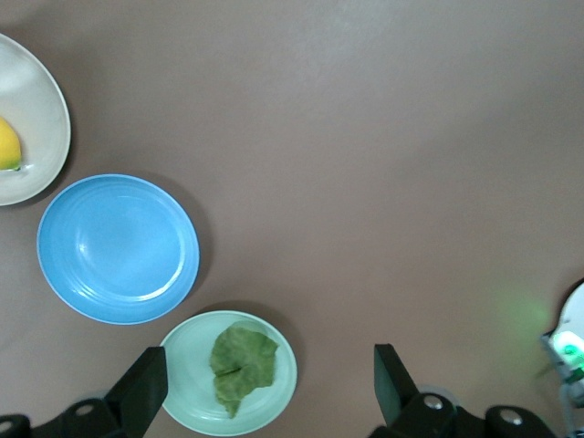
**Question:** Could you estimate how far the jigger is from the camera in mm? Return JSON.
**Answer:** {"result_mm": null}

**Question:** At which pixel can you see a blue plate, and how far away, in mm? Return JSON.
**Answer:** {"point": [119, 246], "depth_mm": 455}

